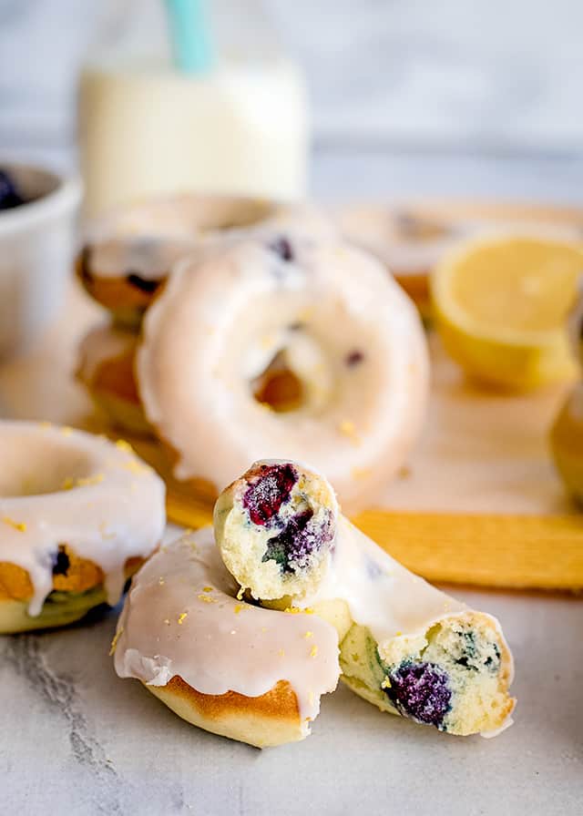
Side to side, the width of the upright ring donut at (291, 345) is about 7.7 cm.
In the real world, the longest dimension of the blueberry in donut crumb at (298, 541) is about 1.6 cm.
The z-distance from the camera to the blueberry in donut crumb at (298, 541) is 34.2 cm.
Out of the upright ring donut at (291, 345) and the glazed donut at (376, 598), the one further from the camera is the upright ring donut.
Taking its longest dimension, the glazed donut at (376, 598) measures about 7.5 cm.
